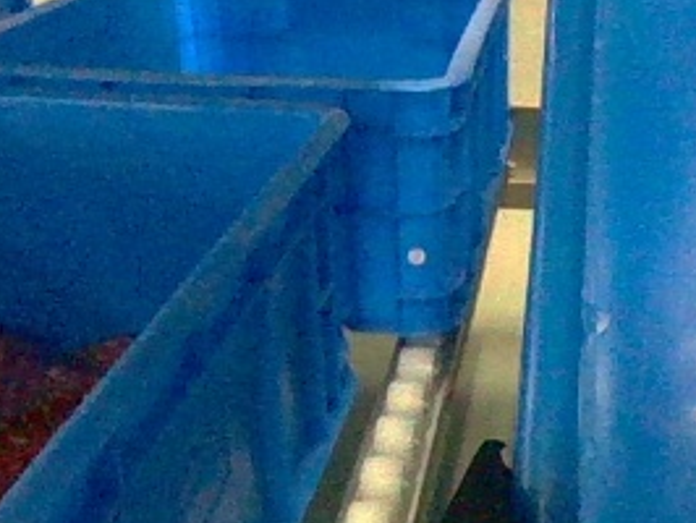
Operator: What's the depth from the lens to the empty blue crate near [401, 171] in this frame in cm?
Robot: 60.6
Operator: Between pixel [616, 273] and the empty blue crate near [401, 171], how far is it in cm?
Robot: 53.2
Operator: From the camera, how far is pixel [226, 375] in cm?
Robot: 41.1
